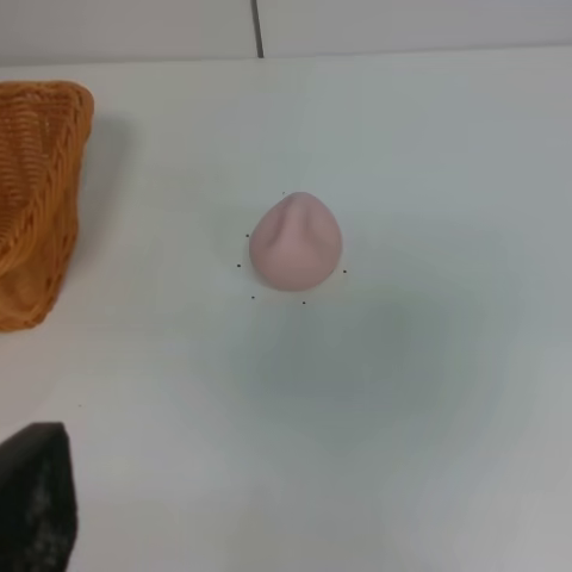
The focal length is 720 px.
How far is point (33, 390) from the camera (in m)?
0.445
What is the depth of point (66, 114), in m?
0.518
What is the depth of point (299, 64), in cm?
67.7
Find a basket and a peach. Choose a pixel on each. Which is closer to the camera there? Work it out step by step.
Basket: at (0, 197), depth: about 55.8 cm
Peach: at (294, 242), depth: about 48.2 cm
Comparison: 48.2 < 55.8
Closer: peach
